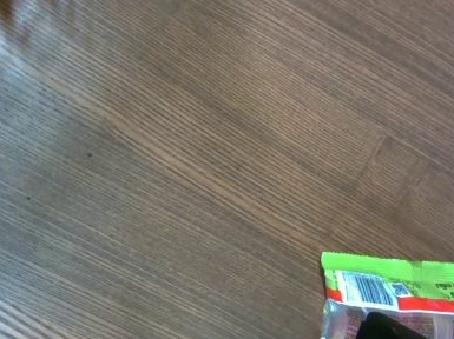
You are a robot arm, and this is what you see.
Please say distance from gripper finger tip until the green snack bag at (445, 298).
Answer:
Estimated at 10.1in.
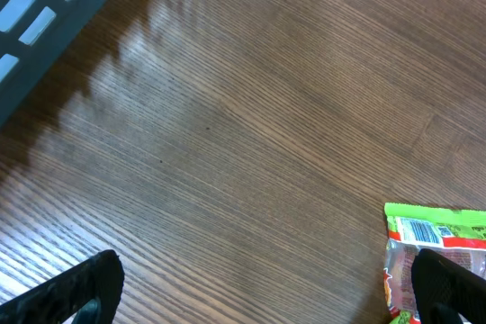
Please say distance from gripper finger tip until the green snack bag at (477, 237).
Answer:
Estimated at 10.1in.
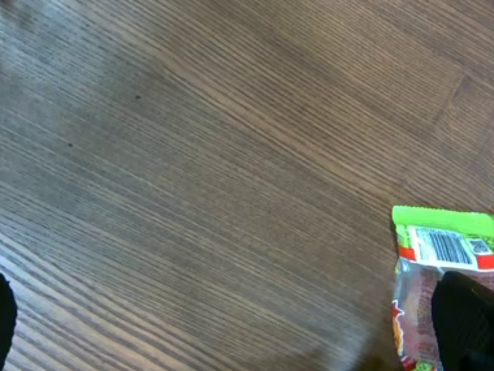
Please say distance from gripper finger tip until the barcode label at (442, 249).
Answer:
Estimated at 8.3in.
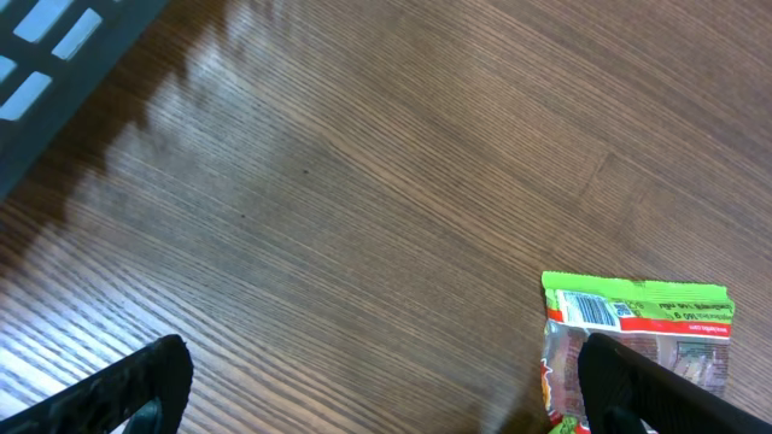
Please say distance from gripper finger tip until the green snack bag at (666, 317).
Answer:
Estimated at 10.1in.
